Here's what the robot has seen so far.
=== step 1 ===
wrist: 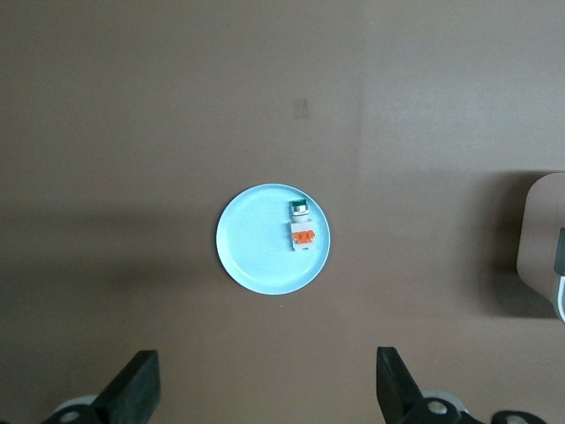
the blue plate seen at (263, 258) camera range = 620 mm
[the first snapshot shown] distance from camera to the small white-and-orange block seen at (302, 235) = 585 mm
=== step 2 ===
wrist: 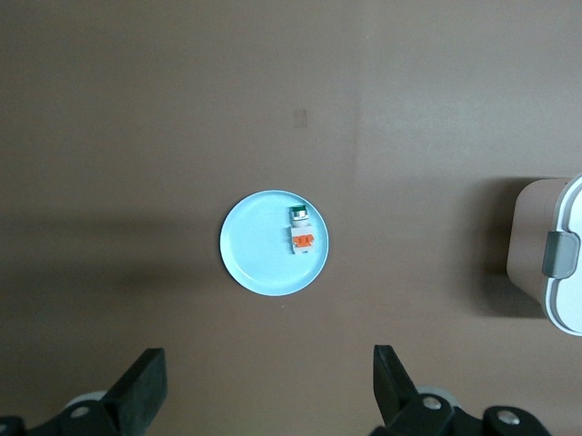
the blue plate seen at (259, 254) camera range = 619 mm
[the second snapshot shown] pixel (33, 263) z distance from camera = 618 mm
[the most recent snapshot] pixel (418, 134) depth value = 592 mm
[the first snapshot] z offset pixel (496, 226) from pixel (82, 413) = 503 mm
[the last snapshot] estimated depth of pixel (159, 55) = 564 mm
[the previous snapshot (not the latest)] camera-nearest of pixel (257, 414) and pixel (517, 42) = Pixel (517, 42)
